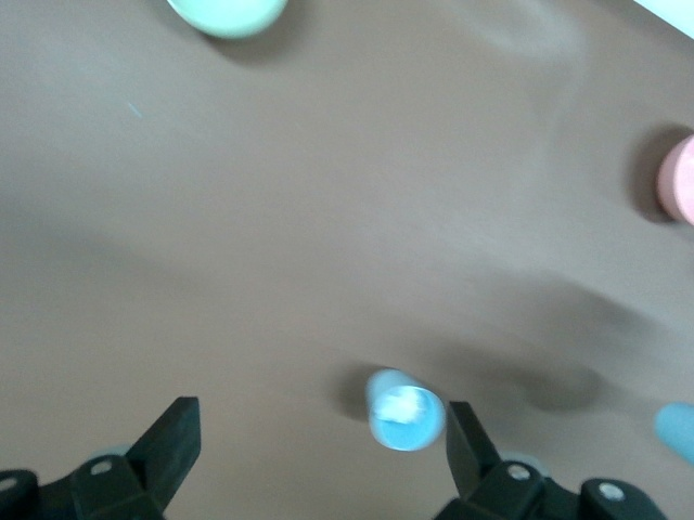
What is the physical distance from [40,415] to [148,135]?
1.161 ft

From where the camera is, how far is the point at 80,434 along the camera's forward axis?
19.79 inches

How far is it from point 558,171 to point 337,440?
0.453 metres

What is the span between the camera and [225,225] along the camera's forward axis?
496mm

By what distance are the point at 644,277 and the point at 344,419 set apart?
457mm

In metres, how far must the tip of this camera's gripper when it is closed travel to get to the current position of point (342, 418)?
0.404

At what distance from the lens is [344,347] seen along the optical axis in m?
0.533

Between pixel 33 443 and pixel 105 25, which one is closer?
pixel 105 25

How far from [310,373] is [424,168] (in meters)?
0.293

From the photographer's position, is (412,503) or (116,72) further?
(412,503)

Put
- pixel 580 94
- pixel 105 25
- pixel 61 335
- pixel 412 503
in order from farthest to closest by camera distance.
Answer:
1. pixel 412 503
2. pixel 580 94
3. pixel 61 335
4. pixel 105 25

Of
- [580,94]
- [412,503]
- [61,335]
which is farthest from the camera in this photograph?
[412,503]

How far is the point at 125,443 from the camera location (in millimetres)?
510

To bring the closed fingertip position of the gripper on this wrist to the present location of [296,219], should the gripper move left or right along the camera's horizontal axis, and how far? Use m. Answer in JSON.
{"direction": "left", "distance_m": 0.054}

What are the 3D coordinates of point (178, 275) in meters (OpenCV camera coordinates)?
(-0.203, 0.013, 0.496)

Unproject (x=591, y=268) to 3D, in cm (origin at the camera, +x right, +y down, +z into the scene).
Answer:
(32.7, 0.5, 56.6)

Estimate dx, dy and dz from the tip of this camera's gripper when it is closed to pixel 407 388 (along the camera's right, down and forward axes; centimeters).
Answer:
(7.5, 7.8, 31.1)

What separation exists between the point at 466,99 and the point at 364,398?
399mm

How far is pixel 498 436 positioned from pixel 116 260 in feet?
1.775

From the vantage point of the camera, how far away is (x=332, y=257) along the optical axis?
517mm

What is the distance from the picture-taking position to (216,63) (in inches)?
18.61

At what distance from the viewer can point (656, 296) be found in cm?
58.5

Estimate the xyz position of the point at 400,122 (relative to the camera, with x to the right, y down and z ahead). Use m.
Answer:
(0.061, -0.172, 0.508)

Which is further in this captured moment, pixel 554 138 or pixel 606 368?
pixel 606 368

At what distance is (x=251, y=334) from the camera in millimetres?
515

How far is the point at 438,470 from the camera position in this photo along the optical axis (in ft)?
1.870

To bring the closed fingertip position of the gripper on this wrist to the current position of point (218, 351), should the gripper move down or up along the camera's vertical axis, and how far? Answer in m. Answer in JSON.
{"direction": "down", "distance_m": 0.044}
